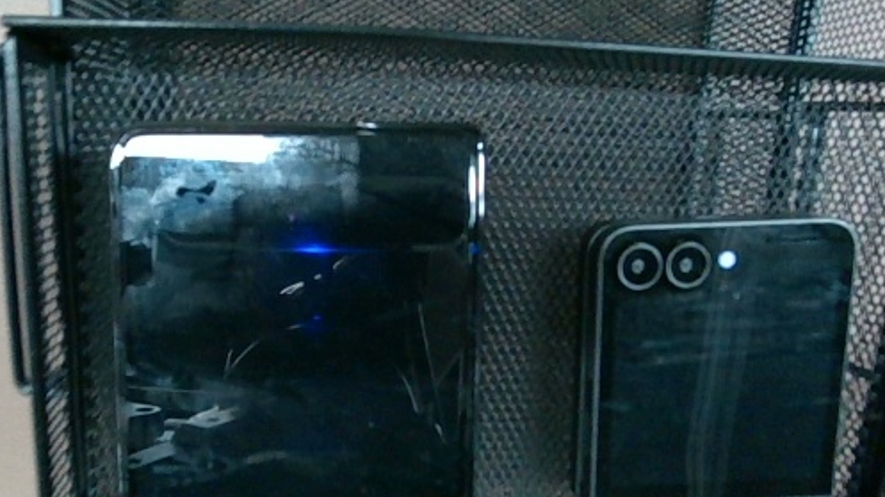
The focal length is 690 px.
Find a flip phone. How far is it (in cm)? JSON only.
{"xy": [714, 367], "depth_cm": 18.6}
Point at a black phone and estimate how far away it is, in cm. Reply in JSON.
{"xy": [294, 439], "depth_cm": 13.8}
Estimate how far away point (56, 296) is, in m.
0.173
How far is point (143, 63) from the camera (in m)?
0.166
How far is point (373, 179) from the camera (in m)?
0.133
